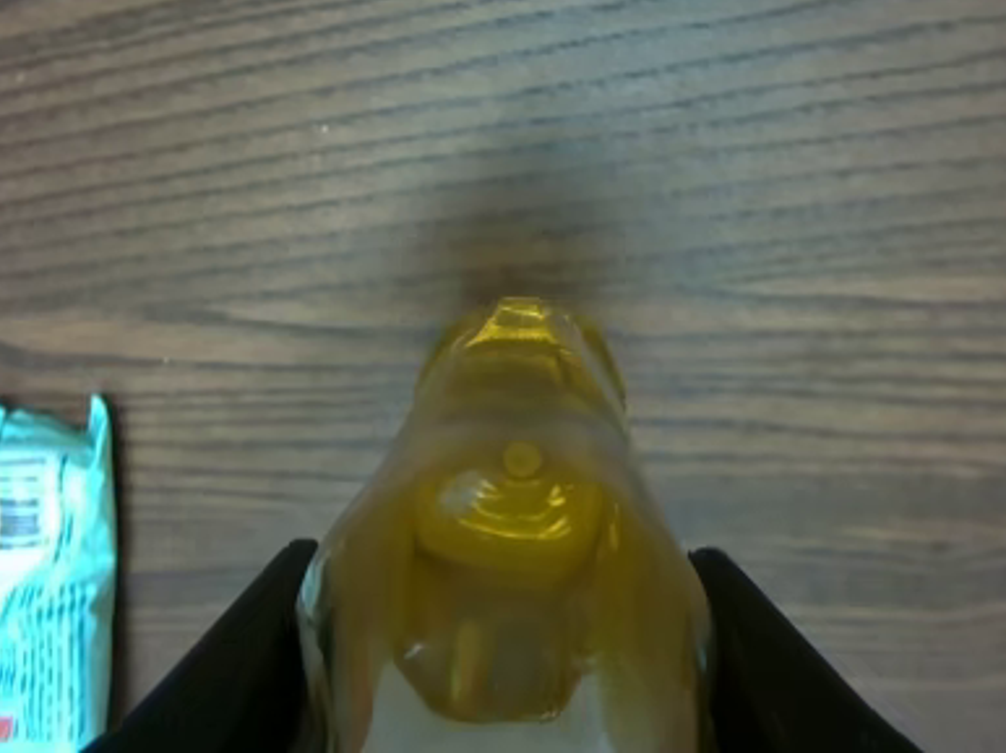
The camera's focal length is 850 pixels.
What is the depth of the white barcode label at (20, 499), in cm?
21.5
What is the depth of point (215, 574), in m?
0.23
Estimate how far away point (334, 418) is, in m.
0.23
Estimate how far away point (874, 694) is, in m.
0.23
